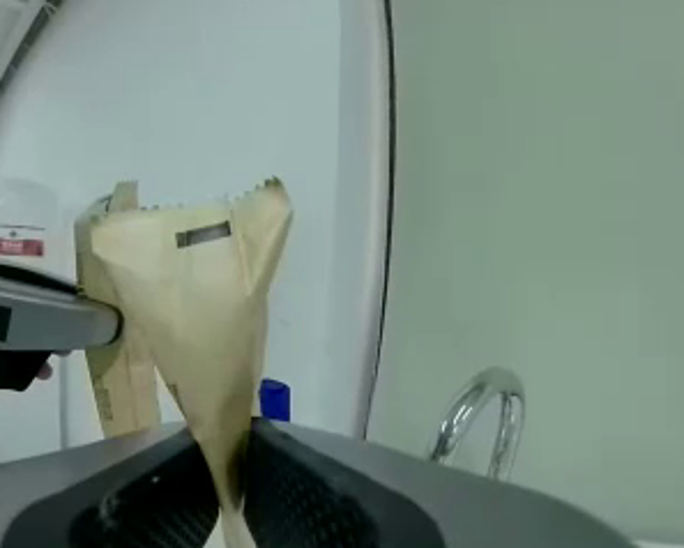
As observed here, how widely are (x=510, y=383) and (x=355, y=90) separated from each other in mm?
474

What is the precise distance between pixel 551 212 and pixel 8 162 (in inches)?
116.69

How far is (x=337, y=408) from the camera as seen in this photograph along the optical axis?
0.57 metres

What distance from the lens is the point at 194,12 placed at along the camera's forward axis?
66.0cm

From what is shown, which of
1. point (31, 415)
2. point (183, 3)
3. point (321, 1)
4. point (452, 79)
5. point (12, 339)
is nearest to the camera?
point (12, 339)

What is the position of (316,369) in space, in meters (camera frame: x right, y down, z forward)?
(-0.033, 0.140, 0.508)

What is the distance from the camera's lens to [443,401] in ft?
1.92

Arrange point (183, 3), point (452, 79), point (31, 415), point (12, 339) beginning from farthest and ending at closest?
1. point (31, 415)
2. point (183, 3)
3. point (452, 79)
4. point (12, 339)

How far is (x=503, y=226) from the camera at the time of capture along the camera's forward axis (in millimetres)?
551

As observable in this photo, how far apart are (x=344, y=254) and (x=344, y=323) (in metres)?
0.11

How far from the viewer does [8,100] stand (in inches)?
76.22

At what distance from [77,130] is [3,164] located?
1746 millimetres

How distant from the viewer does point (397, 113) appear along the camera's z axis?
0.63 m

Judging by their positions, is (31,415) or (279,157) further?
(31,415)

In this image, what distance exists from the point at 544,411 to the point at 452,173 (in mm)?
396

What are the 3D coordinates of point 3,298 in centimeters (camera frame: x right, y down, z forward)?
(-15.8, 1.5, 11.5)

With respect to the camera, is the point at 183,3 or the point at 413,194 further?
the point at 183,3

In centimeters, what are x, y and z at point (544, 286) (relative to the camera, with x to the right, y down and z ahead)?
(30.6, 2.1, 52.4)

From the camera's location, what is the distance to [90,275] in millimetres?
159

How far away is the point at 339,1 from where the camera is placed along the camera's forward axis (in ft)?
1.61

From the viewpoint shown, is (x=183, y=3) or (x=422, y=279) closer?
(x=422, y=279)

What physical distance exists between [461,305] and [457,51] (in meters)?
0.44

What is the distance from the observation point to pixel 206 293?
0.08 metres
